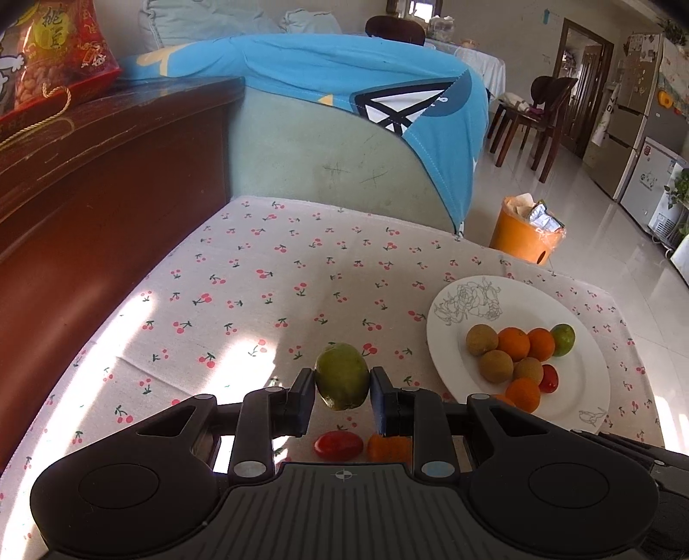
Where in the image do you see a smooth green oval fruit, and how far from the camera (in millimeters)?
(342, 375), 139 millimeters

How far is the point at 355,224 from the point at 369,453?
11.36 inches

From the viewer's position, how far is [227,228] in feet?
1.180

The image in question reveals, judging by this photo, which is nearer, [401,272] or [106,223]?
[106,223]

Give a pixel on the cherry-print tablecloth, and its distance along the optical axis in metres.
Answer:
(258, 275), 0.311 metres

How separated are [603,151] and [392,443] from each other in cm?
373.6

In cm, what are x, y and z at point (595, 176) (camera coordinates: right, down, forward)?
(261.4, -129.0, 243.5)

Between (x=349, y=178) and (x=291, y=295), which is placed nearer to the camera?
(x=291, y=295)

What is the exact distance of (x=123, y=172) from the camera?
0.218 meters

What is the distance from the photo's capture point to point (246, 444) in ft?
0.231

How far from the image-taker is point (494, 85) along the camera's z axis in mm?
1796

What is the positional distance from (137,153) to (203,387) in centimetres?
21.3

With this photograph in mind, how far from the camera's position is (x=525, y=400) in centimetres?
21.0

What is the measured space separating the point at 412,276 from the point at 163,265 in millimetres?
268

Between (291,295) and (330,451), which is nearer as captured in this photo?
(330,451)

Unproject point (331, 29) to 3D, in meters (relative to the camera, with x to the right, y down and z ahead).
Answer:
(-0.059, -1.084, 0.956)

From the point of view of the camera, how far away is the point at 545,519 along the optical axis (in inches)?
1.57

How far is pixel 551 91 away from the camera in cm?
164.5

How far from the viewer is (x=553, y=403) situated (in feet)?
0.762
